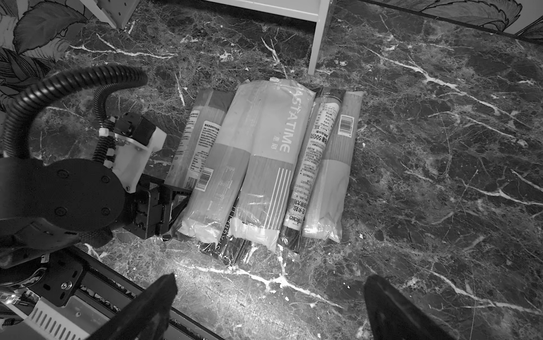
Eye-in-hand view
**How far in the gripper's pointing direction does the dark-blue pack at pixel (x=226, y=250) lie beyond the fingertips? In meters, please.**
0.162 m

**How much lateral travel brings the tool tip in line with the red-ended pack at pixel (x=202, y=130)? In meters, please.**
0.120 m to the left

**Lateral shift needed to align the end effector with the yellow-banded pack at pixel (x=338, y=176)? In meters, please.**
0.118 m to the right

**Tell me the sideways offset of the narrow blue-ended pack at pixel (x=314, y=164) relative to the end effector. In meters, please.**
0.076 m to the right

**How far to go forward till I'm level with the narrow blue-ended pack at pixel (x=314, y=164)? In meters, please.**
0.221 m

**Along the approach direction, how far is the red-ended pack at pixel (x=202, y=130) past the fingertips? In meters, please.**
0.293 m

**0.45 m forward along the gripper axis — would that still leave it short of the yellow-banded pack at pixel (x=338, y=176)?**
No

